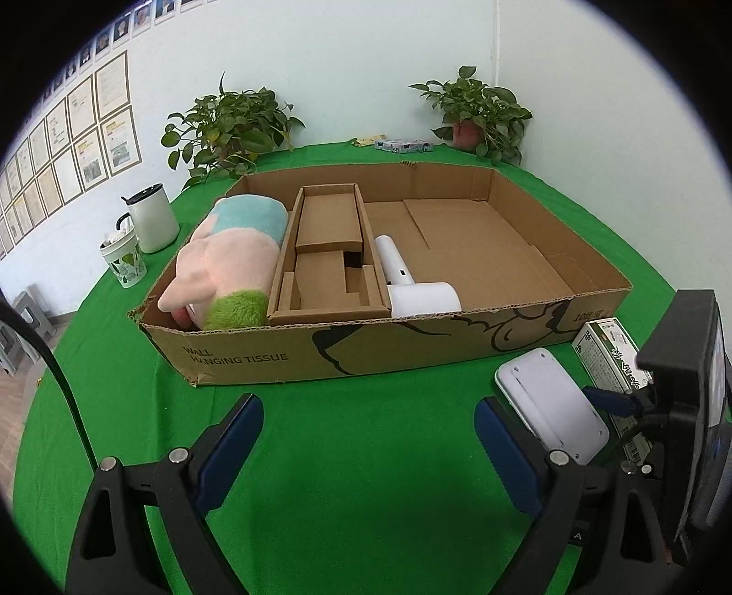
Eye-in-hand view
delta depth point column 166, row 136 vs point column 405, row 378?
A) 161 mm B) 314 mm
B)
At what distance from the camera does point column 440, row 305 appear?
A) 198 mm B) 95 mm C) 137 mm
A)
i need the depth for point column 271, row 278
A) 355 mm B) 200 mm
B)
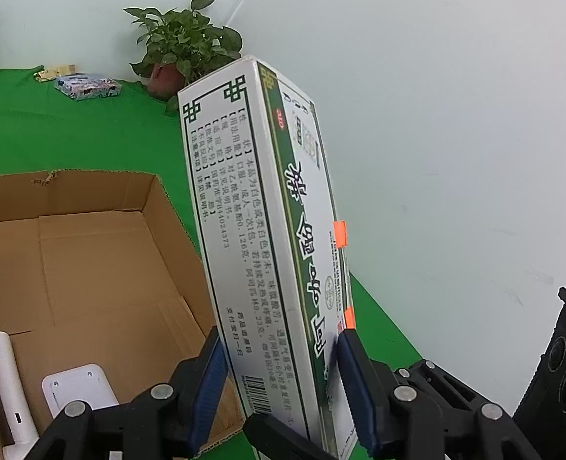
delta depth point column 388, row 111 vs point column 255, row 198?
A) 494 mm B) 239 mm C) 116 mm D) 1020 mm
A)
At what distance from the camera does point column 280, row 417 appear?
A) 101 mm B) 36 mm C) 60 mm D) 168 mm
A)
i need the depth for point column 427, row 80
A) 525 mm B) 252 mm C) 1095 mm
A)
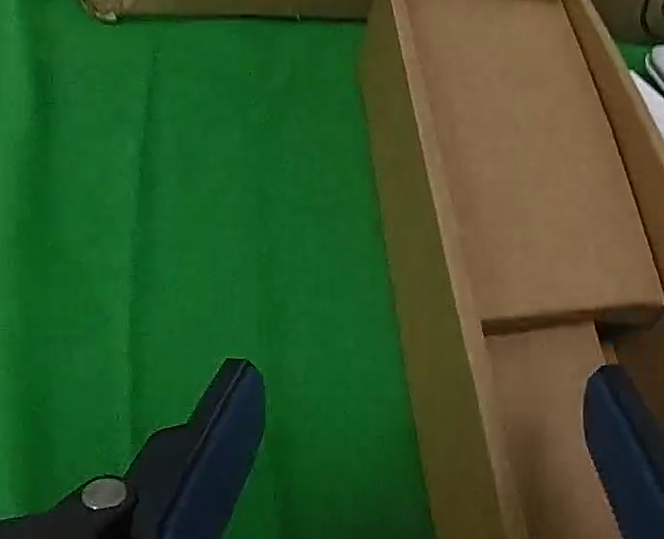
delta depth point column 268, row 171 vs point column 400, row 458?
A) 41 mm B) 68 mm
A)
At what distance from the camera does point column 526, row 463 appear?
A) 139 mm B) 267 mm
A)
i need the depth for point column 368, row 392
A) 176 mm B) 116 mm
A)
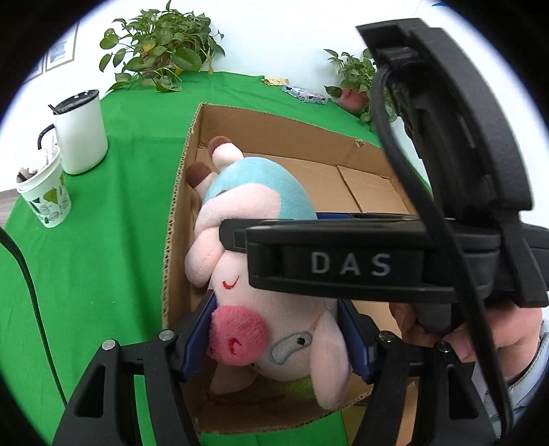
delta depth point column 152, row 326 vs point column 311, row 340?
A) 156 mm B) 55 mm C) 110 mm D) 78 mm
B)
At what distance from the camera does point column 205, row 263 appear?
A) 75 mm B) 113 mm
B)
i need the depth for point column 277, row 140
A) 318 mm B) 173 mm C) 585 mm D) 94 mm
A)
